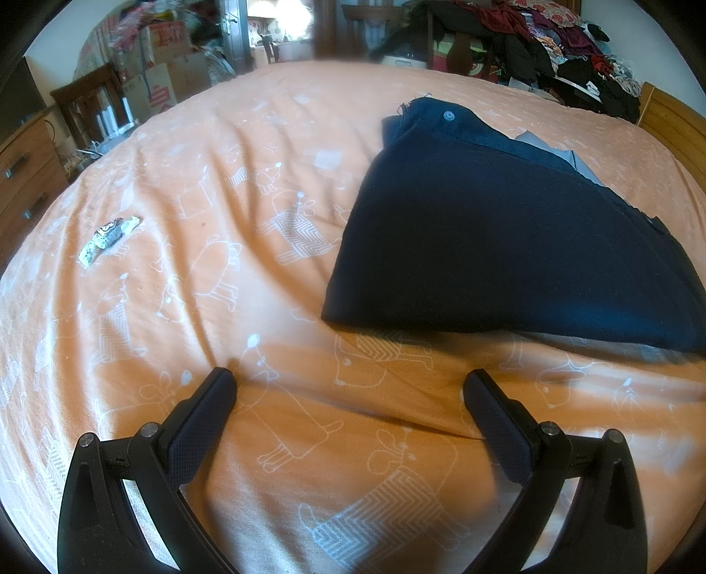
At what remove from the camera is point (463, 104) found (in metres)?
0.43

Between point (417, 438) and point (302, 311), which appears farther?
point (302, 311)

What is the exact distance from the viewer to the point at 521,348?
10.8 centimetres

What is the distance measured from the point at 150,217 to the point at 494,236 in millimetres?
240

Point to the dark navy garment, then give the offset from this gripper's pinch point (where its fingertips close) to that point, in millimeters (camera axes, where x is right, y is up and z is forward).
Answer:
[493,247], offset (73, 60, -4)

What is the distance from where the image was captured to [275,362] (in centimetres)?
10.8

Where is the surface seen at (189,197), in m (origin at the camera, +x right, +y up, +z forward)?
(-0.133, 0.080, 0.186)

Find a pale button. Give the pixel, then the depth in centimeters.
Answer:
(448, 115), 20.9 centimeters

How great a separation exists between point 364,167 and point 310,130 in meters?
0.11

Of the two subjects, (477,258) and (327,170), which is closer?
(477,258)

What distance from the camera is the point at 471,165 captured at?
168 mm

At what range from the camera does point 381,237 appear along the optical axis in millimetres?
138

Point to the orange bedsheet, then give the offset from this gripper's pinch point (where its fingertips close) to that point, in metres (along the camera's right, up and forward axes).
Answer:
(212, 274), offset (-0.077, 0.046, 0.006)

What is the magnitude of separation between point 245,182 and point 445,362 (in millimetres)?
196

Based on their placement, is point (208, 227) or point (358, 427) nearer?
point (358, 427)

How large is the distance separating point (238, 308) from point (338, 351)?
54 millimetres

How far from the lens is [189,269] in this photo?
138mm

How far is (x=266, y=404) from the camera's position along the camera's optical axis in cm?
9.7

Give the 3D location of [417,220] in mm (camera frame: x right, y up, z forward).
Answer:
(35, 41, 141)

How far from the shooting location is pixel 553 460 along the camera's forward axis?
0.05 metres

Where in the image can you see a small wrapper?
(108, 238)

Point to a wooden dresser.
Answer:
(22, 163)
